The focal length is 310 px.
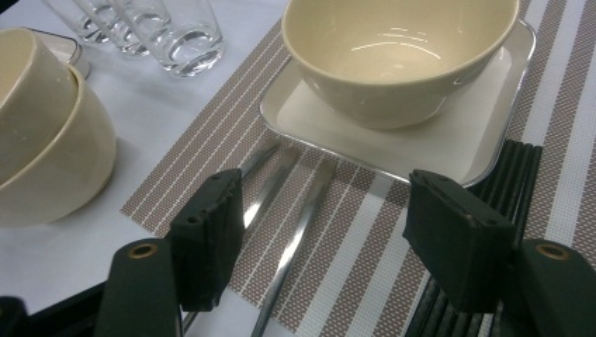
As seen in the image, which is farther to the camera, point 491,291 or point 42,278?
point 42,278

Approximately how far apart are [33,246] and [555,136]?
355mm

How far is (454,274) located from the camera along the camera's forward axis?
0.07m

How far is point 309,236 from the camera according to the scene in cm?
18.1

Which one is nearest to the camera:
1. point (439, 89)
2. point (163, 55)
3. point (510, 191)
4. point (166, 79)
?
point (439, 89)

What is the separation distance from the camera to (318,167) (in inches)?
7.97

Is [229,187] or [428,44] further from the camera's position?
[428,44]

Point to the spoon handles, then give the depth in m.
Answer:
(302,223), 0.185 m

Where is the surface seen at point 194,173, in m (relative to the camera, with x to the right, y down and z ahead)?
(-0.075, 0.004, 0.222)

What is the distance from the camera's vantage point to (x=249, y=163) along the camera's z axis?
8.25 inches

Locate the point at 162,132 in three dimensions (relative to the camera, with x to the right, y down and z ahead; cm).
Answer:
(-11.1, -2.9, 25.0)

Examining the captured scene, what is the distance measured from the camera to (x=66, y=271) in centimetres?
20.3

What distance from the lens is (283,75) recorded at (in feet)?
0.76

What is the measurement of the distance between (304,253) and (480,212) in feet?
0.39

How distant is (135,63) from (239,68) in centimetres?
12.0

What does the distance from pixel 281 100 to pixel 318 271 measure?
0.420ft

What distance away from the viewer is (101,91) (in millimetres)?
296

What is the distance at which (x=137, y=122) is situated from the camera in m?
0.26
